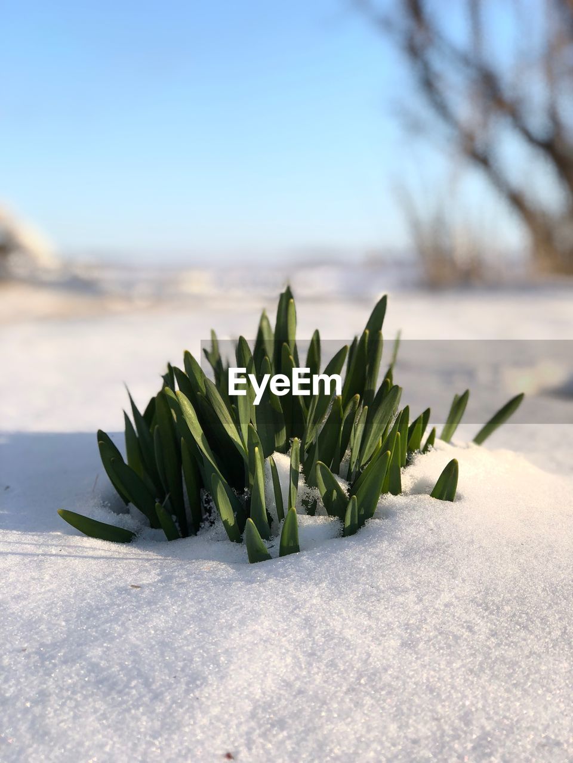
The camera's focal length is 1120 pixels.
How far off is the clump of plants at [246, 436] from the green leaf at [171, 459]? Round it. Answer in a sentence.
Going straight from the green leaf at [171, 459] to the clump of plants at [246, 436] covers 0.06 m.
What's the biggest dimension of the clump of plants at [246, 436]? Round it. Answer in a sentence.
The object referred to as the clump of plants at [246, 436] is roughly 0.25 m long.
